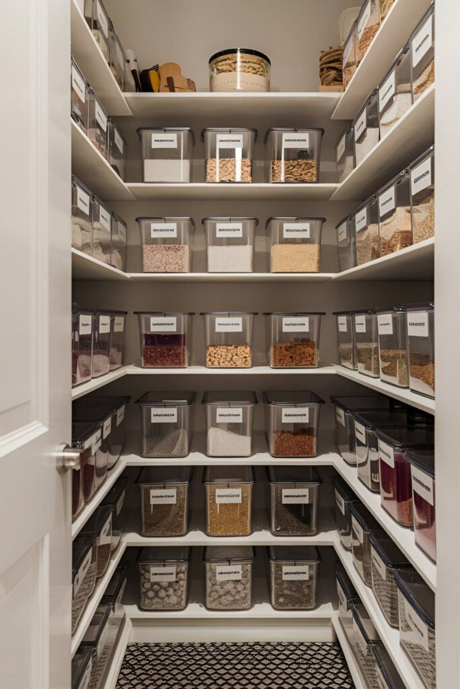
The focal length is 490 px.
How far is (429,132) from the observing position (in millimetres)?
1455

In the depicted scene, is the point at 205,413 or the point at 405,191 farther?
the point at 205,413

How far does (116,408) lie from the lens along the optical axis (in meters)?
2.02

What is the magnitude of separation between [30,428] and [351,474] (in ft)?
4.58

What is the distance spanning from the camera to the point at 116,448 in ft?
6.72

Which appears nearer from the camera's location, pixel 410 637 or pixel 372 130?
pixel 410 637

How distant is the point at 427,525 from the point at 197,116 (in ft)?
6.38

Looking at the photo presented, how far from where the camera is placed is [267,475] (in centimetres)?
228

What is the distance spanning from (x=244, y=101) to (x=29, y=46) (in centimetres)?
139

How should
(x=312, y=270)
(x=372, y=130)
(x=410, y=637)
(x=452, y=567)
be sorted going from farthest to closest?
(x=312, y=270) → (x=372, y=130) → (x=410, y=637) → (x=452, y=567)

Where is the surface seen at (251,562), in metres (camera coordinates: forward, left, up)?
(2.13, -0.09, -0.95)

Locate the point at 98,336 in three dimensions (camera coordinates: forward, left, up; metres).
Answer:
(1.74, 0.46, 0.03)

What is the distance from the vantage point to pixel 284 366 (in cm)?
210

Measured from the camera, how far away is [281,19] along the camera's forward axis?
2.36m

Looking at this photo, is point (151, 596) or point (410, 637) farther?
point (151, 596)

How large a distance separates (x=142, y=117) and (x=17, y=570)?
2052 millimetres

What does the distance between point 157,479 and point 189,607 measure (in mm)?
581

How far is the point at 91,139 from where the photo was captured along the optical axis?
1.68 metres

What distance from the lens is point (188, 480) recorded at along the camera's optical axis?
2.15 metres

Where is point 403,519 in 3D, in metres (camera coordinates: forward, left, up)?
(1.42, -0.50, -0.51)

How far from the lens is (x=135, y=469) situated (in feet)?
8.21

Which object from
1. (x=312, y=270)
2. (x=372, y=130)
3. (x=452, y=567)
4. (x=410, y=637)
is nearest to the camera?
(x=452, y=567)

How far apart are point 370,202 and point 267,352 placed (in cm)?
83
